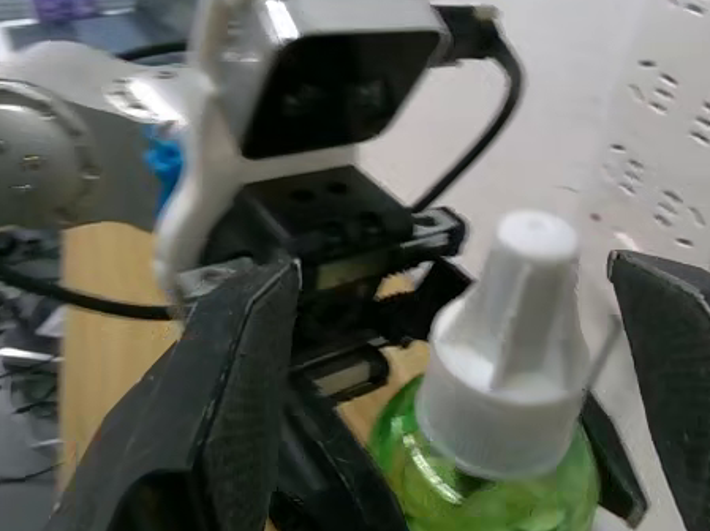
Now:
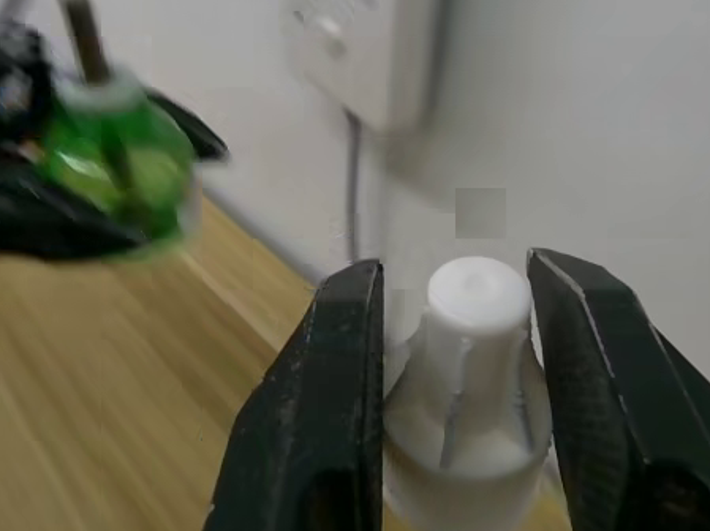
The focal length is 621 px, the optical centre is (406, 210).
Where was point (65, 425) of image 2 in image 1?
hidden
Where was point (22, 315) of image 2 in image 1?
hidden
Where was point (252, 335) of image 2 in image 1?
hidden
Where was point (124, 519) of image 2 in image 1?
out of view
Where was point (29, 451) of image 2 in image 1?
hidden
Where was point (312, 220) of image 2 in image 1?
hidden
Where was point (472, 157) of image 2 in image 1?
out of view
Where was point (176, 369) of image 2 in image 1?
hidden
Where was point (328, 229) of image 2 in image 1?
hidden
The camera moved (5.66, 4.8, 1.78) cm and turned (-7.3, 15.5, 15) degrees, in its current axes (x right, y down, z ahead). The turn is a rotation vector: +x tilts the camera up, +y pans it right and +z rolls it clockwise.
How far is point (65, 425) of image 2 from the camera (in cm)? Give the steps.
Match in image 1: hidden, so can't triangulate
Depth by eye ~ 36.0 cm
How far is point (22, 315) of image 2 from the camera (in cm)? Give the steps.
Match in image 1: hidden, so can't triangulate
Depth by eye ~ 42.4 cm
